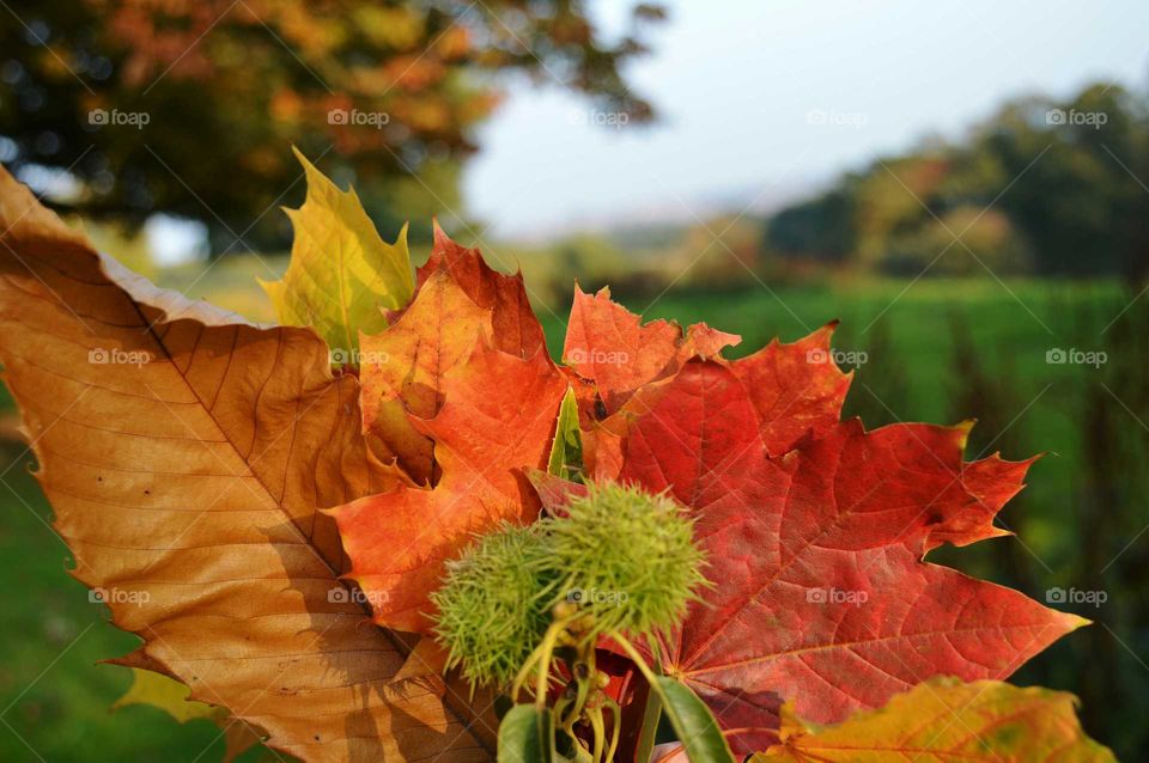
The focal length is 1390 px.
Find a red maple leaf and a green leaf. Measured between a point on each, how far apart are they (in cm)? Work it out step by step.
Red maple leaf: at (816, 543), depth ~ 35.0 cm
Green leaf: at (339, 268), depth ~ 40.3 cm
Offset in the image plane ~ 14.9 cm
Depth offset = 40.3 - 35.0 = 5.3 cm
Distance = sqrt(offset in the image plane**2 + depth offset**2) = sqrt(14.9**2 + 5.3**2) = 15.8 cm
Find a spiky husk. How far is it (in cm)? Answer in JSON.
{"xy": [496, 604], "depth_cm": 31.3}
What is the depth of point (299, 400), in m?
0.34
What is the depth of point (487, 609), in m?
0.31
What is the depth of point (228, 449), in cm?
34.4
